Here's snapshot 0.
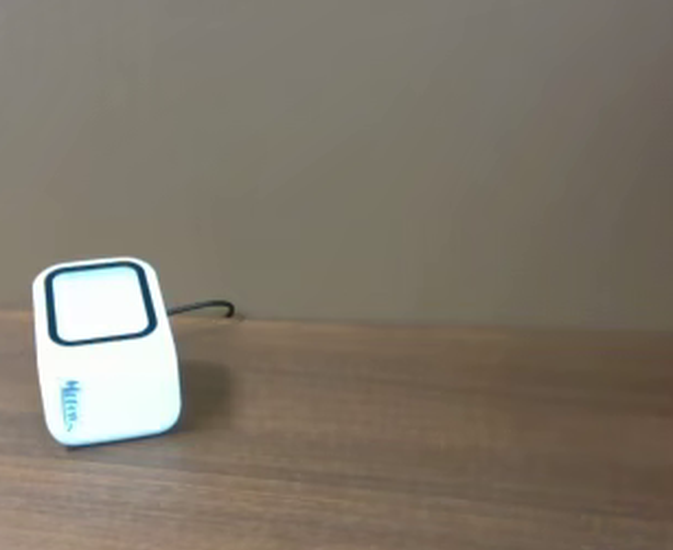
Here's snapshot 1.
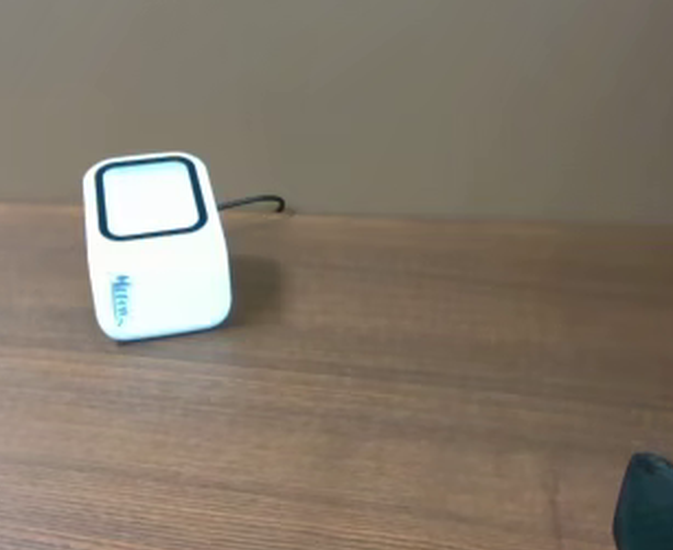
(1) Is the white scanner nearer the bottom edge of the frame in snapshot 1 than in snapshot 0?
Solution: no
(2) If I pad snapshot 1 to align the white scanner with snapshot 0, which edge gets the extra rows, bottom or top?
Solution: top
